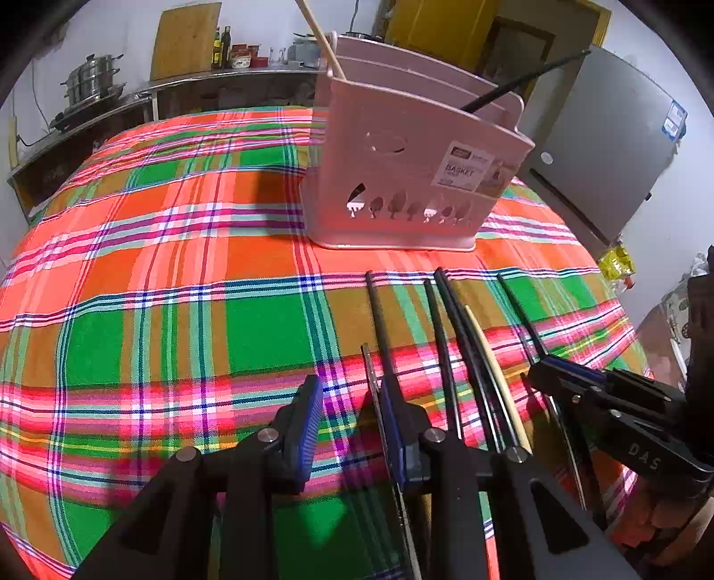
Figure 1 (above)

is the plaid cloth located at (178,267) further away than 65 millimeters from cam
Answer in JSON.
{"result": true}

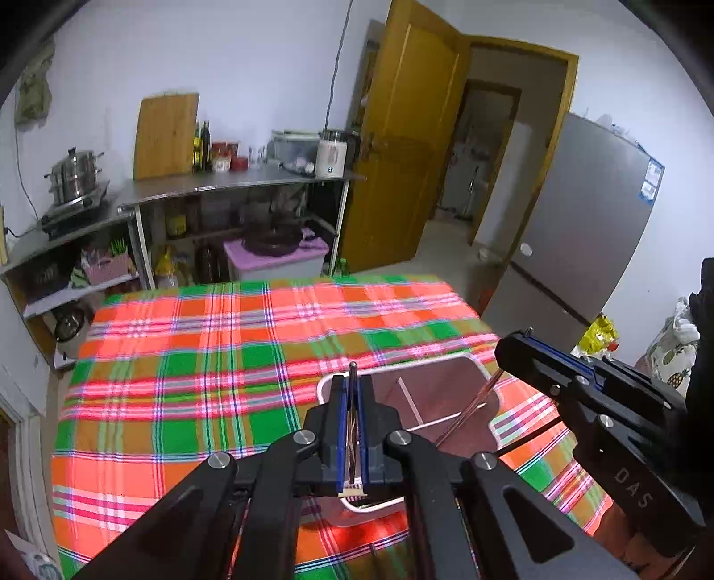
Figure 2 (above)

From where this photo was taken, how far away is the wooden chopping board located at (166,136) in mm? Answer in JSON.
{"result_mm": 888}

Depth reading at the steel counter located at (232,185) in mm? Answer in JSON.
{"result_mm": 942}

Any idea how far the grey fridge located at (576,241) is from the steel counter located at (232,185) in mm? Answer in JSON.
{"result_mm": 1406}

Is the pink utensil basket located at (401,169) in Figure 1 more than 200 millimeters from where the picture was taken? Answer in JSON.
{"result": false}

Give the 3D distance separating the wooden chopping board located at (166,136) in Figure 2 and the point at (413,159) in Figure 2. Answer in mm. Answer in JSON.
{"result_mm": 1465}

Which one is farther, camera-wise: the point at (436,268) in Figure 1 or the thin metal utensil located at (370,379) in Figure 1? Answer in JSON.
{"result": "point at (436,268) in Figure 1"}

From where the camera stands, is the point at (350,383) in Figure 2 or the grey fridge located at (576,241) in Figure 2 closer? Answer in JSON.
{"result": "point at (350,383) in Figure 2"}

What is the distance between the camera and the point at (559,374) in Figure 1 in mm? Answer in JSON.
{"result_mm": 128}

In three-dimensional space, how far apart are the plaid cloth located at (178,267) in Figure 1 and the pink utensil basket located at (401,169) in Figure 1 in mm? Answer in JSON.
{"result_mm": 147}

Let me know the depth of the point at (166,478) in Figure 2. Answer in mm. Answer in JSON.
{"result_mm": 197}

